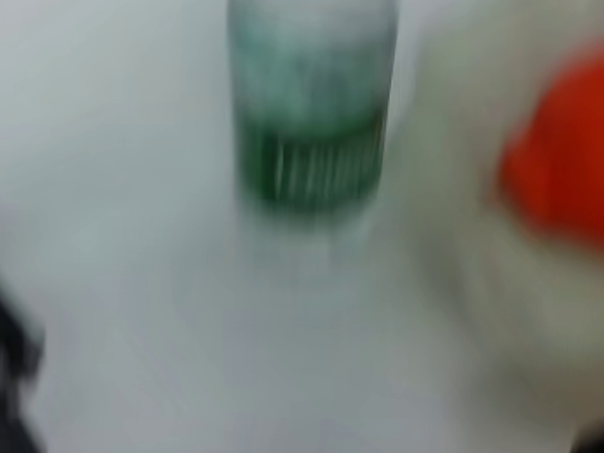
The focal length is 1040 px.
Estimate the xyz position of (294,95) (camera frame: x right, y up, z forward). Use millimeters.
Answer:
(-3, 45, 355)

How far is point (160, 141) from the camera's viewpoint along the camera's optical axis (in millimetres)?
467

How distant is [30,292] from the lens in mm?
415

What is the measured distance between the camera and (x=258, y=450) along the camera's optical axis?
37.5 centimetres

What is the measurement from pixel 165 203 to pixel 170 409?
0.099 meters

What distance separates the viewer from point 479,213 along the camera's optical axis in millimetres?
422

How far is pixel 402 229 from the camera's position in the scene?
17.27 inches

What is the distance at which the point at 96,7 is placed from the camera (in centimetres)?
52.4

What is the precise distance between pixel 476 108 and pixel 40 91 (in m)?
0.203

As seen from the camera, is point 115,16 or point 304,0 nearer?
point 304,0

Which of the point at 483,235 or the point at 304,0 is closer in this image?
the point at 304,0

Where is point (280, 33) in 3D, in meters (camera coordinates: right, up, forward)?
(-0.007, 0.064, 0.341)

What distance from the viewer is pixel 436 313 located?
0.413 meters

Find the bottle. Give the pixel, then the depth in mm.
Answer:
(313, 52), 344 mm

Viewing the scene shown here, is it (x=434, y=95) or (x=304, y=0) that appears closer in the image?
(x=304, y=0)

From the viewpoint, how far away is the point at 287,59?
34.6cm

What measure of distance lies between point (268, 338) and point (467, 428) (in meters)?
0.080

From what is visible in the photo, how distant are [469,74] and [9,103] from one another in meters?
0.212
